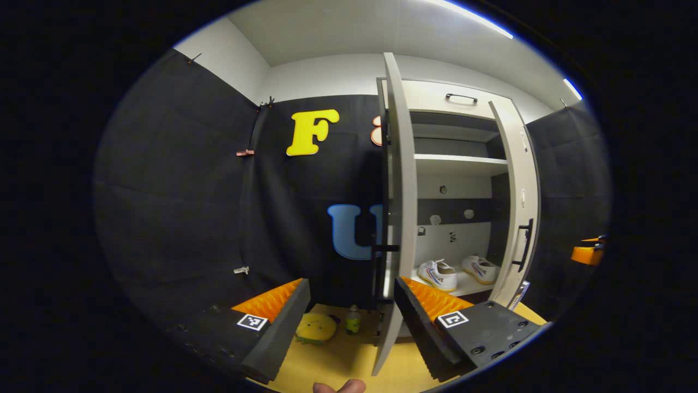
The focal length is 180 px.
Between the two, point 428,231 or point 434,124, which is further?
point 428,231

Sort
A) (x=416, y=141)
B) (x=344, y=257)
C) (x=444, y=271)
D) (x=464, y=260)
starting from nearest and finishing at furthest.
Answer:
(x=444, y=271)
(x=464, y=260)
(x=416, y=141)
(x=344, y=257)

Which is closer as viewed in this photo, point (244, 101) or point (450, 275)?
point (450, 275)

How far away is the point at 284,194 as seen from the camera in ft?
2.785

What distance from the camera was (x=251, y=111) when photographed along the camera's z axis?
831 mm

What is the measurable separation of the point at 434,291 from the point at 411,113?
53.0 centimetres

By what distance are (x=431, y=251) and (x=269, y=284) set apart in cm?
84.8

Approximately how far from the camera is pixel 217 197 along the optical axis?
64.1cm

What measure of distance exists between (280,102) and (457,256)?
4.608 feet

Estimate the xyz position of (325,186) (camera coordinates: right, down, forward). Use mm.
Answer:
(-113, -71, 852)

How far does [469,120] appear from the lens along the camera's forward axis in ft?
1.400

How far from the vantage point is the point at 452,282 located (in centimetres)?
39.6

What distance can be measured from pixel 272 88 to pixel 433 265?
5.040 ft

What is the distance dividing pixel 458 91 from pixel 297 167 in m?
0.825

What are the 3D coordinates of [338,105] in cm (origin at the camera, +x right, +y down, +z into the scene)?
(-5.8, -62.8, 89.1)

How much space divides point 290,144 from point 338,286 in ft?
2.960

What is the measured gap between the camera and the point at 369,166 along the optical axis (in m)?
0.840

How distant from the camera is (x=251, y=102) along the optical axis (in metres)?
0.808

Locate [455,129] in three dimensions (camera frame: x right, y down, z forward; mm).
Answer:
(407, -300, 525)

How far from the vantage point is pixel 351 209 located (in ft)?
2.744

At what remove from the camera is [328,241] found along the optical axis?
83.6 cm

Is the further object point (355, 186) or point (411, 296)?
point (355, 186)

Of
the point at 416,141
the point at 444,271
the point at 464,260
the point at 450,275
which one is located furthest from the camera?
the point at 416,141
